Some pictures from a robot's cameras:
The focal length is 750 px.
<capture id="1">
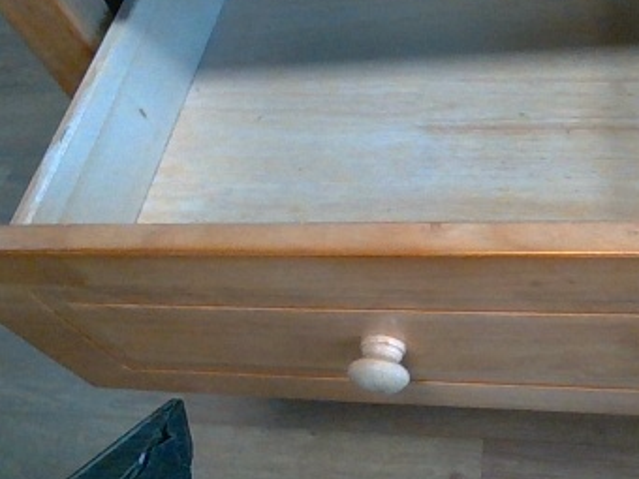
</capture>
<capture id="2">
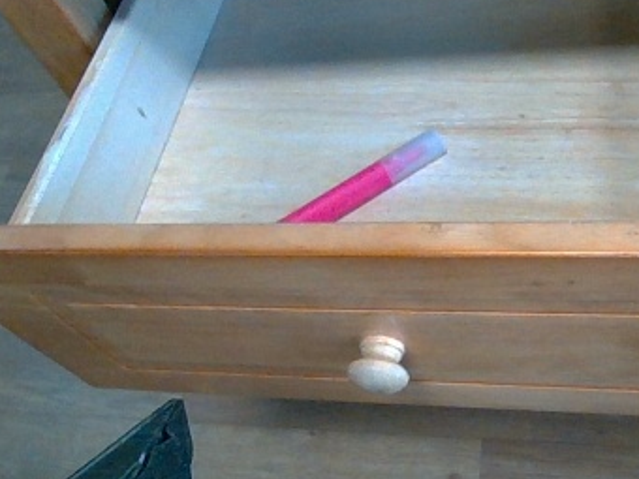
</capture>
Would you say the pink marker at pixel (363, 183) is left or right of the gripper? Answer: left
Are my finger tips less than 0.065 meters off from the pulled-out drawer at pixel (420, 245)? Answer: no
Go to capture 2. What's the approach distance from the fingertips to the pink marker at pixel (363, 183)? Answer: 0.282 meters
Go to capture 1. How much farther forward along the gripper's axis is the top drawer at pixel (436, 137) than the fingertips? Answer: 0.312 meters
